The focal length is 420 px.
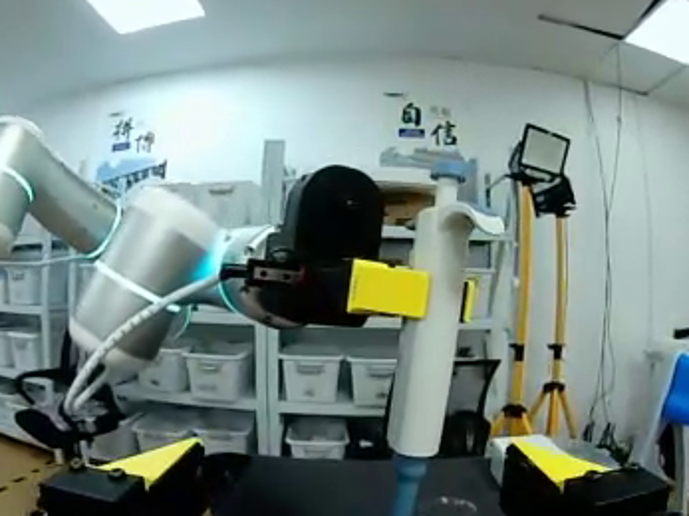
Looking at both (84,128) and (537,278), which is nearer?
(537,278)

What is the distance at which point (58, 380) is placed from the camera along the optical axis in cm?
171.8

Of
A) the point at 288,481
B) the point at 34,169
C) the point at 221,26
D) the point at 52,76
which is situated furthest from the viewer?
the point at 52,76

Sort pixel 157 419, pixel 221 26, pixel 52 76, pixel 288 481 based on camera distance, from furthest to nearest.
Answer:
pixel 52 76 → pixel 221 26 → pixel 157 419 → pixel 288 481

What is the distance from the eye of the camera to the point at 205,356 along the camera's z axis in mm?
1868

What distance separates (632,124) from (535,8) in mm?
1255

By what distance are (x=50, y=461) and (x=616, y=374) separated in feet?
12.12

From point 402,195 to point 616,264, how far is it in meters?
1.53

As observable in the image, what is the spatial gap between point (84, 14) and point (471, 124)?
8.204 ft

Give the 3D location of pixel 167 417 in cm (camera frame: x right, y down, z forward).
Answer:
(-99.3, 86.5, 206.0)

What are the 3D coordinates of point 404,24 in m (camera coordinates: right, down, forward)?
(0.339, -1.400, 2.208)

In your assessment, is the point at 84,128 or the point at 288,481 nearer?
the point at 288,481

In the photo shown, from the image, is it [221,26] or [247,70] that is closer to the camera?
[221,26]

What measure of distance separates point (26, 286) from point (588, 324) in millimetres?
3532

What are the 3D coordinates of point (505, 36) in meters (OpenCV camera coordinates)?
(0.968, -1.393, 2.197)

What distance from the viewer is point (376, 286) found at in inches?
7.46

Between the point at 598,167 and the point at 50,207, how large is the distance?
292.3cm

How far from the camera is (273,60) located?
260.1cm

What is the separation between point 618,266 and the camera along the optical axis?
2352mm

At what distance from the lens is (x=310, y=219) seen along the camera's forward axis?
0.28m

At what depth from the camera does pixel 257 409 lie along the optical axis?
1.90 m

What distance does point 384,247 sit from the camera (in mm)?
2343

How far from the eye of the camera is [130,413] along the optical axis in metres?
2.07
